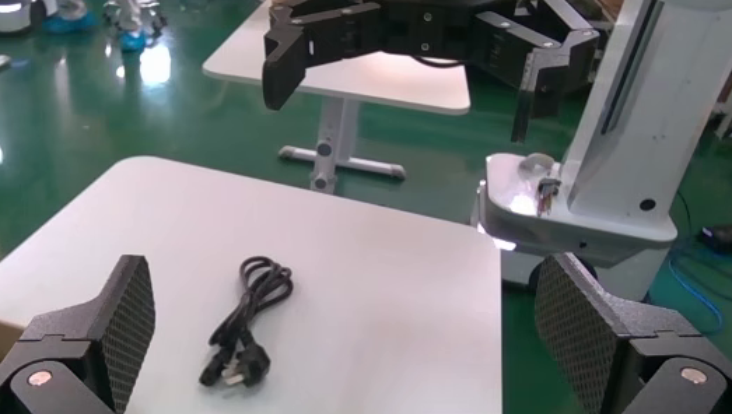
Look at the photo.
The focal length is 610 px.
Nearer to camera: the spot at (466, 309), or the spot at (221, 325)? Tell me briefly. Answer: That would be the spot at (221, 325).
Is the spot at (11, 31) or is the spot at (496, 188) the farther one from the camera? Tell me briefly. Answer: The spot at (11, 31) lies farther out.
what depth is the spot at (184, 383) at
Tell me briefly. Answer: Somewhere near 58.1 centimetres.
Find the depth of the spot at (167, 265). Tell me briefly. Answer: Around 73.8 centimetres.
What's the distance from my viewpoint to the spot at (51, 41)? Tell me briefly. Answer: I'd say 363.4 centimetres.
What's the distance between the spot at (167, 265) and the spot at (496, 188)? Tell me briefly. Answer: Around 130.8 centimetres.
